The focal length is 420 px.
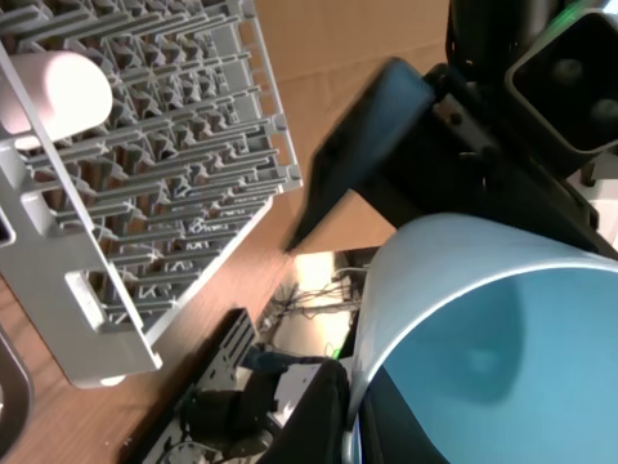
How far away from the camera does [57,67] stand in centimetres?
32.6

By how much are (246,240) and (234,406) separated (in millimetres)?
334

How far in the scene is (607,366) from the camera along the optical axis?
10.3 centimetres

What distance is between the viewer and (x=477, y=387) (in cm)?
13.3

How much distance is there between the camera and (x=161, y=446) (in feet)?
1.62

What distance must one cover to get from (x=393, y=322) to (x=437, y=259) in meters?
0.03

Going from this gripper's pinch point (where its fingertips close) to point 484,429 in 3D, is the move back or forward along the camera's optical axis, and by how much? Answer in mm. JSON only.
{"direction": "forward", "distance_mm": 30}

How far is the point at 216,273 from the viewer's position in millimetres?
682

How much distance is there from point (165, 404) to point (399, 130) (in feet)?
1.68

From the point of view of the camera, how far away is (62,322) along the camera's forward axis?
0.39 m

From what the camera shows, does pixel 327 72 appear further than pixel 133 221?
Yes

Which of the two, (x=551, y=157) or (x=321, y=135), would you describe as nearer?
(x=551, y=157)

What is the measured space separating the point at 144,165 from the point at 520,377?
51.0 centimetres

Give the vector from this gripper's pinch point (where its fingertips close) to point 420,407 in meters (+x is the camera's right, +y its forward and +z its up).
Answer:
(0.028, 0.037, -0.023)

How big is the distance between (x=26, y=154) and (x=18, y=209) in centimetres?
4.3

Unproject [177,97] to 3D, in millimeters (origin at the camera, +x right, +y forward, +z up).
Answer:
(-182, 599, 187)

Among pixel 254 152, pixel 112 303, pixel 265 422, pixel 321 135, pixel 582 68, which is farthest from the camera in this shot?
pixel 321 135

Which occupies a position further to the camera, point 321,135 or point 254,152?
point 321,135

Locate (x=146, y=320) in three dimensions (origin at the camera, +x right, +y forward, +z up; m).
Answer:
(-0.186, 0.498, -0.101)

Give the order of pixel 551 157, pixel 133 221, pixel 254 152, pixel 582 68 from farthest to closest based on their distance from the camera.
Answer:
pixel 254 152 > pixel 133 221 > pixel 551 157 > pixel 582 68

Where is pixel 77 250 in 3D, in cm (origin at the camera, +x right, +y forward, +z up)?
(-18.2, 34.8, -1.5)

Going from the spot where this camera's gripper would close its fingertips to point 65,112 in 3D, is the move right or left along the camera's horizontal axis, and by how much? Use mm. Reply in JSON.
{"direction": "left", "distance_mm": 191}

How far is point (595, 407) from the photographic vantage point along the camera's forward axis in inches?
4.10

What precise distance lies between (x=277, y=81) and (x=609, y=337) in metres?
0.87

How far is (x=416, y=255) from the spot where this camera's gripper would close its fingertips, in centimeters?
3.8

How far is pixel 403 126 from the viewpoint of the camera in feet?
0.47

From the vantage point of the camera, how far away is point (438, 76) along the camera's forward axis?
16.5cm
